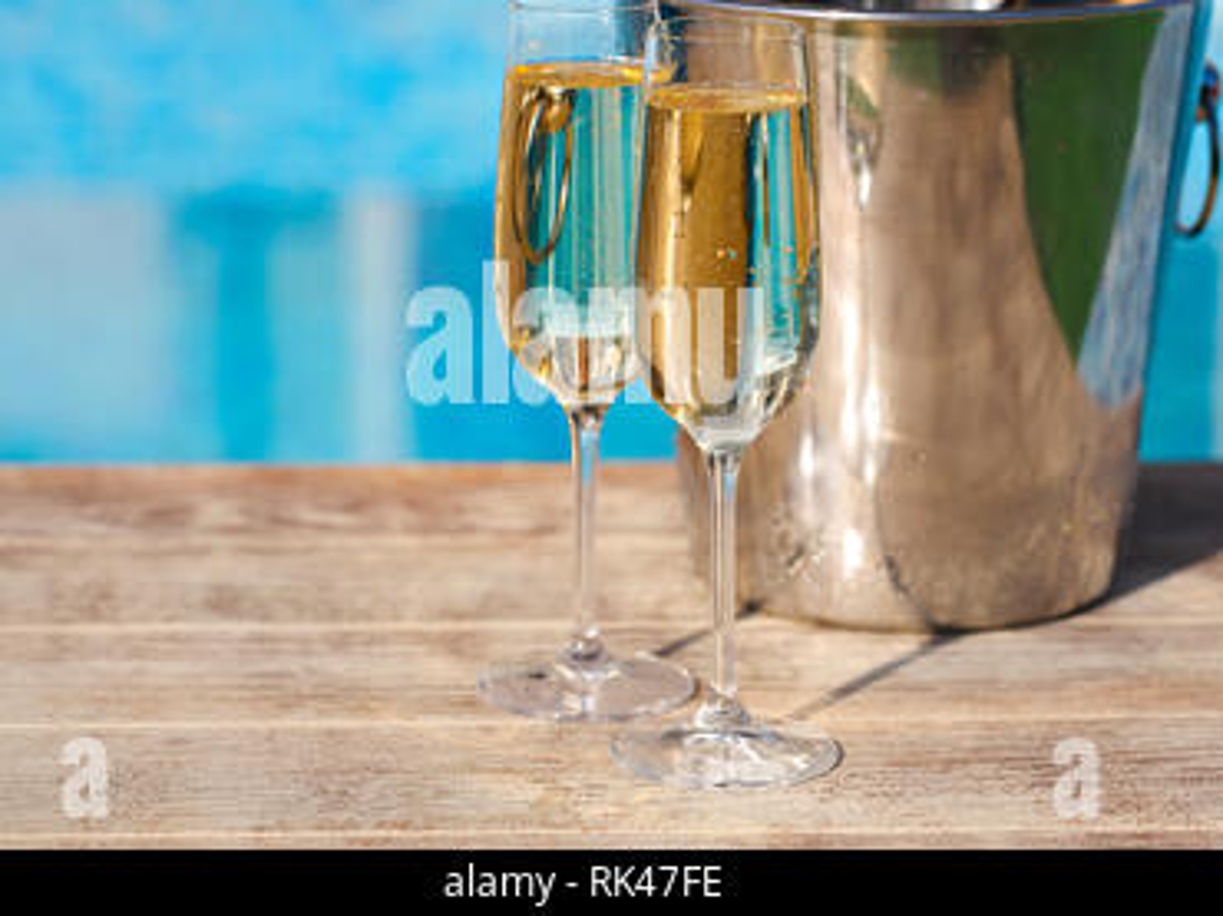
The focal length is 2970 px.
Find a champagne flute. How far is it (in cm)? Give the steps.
Location: (725, 329)
Edge pixels: (725, 18), (725, 785)
Apparent size = 785 − 18 = 767 px
Physical size ≈ 21.3 cm
Depth = focal length × physical size ÷ apparent size = 2970 × 21.3 ÷ 767 = 82.5 cm
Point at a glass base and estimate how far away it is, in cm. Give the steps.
Location: (728, 752)
Edge pixels: (613, 752), (841, 752)
Apparent size = 841 − 613 = 228 px
Physical size ≈ 6.7 cm
Depth = focal length × physical size ÷ apparent size = 2970 × 6.7 ÷ 228 = 87.3 cm
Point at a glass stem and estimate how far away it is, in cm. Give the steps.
Location: (722, 586)
Edge pixels: (722, 451), (722, 719)
Apparent size = 719 − 451 = 268 px
Physical size ≈ 7.9 cm
Depth = focal length × physical size ÷ apparent size = 2970 × 7.9 ÷ 268 = 87.5 cm
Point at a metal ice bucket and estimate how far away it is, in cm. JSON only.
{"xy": [960, 262], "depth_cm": 95.7}
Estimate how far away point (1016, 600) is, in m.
0.988
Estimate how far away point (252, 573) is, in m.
1.028
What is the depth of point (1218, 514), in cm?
110.7
